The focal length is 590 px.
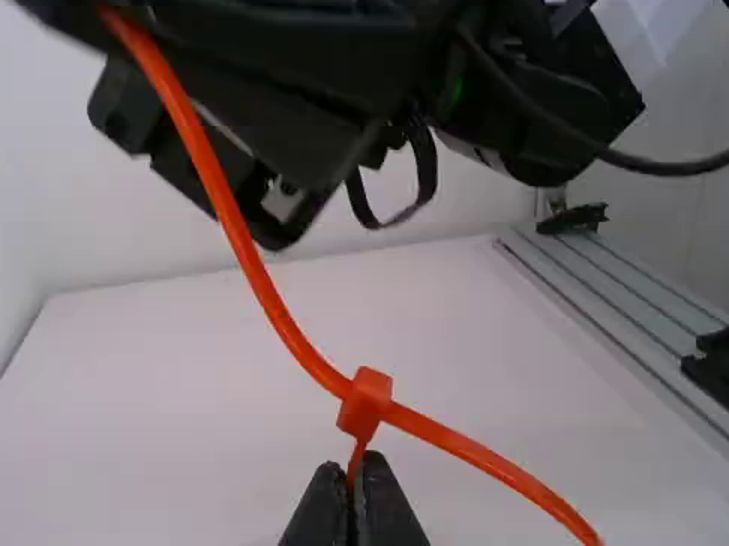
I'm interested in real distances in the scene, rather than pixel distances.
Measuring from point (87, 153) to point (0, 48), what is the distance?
0.160 metres

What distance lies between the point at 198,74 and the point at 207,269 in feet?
2.745

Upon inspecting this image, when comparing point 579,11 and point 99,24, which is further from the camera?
point 579,11

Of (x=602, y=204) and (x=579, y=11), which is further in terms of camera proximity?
(x=602, y=204)

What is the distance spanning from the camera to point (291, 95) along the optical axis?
120 millimetres

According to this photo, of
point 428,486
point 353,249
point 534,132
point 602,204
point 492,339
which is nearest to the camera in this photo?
point 534,132

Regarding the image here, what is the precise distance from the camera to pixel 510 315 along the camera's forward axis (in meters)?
0.725

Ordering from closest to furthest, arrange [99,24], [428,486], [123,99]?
[99,24] → [123,99] → [428,486]

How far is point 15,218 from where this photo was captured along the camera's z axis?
0.804m

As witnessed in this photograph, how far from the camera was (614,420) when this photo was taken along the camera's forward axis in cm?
53.7

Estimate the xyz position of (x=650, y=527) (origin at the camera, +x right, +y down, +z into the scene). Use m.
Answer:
(0.209, 0.186, 0.429)

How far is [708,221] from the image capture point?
3.482 ft

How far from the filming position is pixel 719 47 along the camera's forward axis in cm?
91.5

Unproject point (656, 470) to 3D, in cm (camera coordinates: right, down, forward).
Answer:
(23.8, 16.1, 48.0)

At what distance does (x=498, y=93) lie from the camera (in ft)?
0.746

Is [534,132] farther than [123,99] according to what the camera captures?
Yes

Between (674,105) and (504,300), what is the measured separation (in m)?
0.479

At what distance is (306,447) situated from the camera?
530mm

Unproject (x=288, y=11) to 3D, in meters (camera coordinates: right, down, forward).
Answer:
(-0.014, -0.048, 0.108)

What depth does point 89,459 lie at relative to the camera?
529 mm

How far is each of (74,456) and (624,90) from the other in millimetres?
536

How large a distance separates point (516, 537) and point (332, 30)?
41.4cm
